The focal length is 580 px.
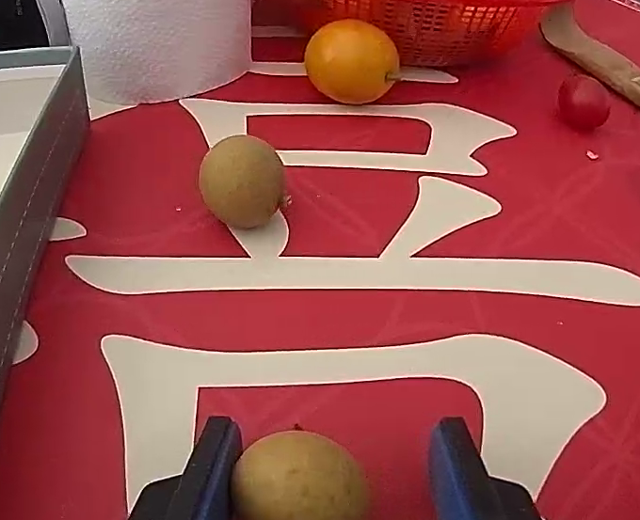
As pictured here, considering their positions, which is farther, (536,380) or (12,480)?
(536,380)

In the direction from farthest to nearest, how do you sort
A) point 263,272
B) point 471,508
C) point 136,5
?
point 136,5 > point 263,272 > point 471,508

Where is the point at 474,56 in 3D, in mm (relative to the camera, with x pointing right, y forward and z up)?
(69, 244, 93)

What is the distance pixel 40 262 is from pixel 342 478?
0.113m

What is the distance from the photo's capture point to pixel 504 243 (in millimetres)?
178

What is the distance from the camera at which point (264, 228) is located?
0.175 metres

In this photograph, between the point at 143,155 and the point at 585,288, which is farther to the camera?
the point at 143,155

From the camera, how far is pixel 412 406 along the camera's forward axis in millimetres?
137

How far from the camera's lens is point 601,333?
15.6cm

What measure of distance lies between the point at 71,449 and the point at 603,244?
175 mm

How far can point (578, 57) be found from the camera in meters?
0.269

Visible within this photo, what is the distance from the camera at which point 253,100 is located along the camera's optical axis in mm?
223

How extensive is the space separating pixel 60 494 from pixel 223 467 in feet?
0.146

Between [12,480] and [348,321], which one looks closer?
[12,480]

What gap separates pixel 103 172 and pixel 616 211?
0.610 feet

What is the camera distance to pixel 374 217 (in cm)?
18.1

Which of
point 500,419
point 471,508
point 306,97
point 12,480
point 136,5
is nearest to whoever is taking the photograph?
point 471,508

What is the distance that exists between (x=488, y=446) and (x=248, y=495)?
6.2cm

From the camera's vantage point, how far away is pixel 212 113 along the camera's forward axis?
21.5 centimetres

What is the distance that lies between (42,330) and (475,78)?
0.208 metres

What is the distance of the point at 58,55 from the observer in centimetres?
17.9

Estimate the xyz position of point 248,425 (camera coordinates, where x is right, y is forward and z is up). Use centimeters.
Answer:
(-1.7, 13.1, -3.9)

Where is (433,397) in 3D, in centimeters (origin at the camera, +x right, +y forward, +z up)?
(2.8, 13.9, -3.4)
